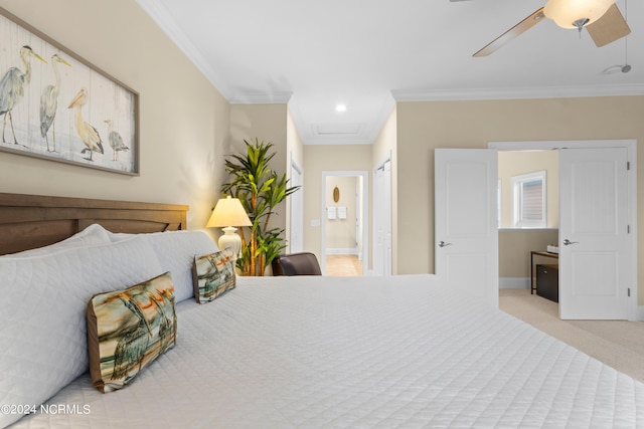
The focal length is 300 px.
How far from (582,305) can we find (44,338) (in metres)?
4.68

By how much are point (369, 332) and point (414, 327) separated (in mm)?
200

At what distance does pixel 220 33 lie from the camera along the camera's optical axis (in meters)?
2.49

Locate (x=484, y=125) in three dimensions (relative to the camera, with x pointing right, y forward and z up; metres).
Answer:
(1.95, 3.64, 1.07)

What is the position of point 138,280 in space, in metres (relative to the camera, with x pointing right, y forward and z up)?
(-0.64, 1.06, -0.23)

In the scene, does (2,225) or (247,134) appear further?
(247,134)

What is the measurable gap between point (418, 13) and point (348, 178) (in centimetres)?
655

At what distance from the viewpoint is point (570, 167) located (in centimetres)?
352

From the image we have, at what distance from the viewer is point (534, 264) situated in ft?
16.8

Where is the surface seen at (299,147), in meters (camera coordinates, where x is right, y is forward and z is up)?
(-0.39, 5.22, 1.16)

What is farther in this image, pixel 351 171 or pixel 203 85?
pixel 351 171

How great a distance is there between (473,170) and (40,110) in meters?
3.74

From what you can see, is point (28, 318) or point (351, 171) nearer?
point (28, 318)

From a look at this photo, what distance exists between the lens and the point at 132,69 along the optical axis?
6.25 ft

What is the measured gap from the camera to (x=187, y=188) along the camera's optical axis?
105 inches

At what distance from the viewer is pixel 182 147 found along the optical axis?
2557 mm

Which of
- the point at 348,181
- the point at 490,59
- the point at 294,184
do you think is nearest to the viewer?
the point at 490,59

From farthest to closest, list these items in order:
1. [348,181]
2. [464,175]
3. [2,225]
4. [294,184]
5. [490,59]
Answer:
[348,181]
[294,184]
[464,175]
[490,59]
[2,225]

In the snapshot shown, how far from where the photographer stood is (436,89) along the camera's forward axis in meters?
3.58

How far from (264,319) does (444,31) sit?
2.58m

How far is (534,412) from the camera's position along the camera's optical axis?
69 cm

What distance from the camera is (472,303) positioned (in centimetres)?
157

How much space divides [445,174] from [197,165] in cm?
272
